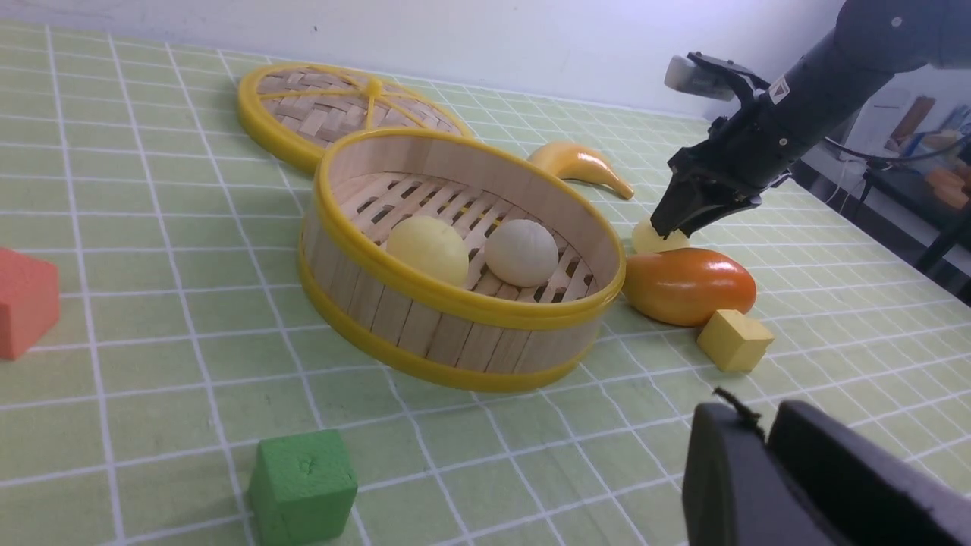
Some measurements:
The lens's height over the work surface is 276 mm.
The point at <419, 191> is 27 mm above the work surface.
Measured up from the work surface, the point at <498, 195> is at 33 mm.
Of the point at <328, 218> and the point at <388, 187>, the point at <328, 218> is higher.
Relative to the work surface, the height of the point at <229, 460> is 0 mm.
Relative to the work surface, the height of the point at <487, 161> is 55 mm.
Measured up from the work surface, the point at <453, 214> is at 27 mm.
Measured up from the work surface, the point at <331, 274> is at 29 mm.
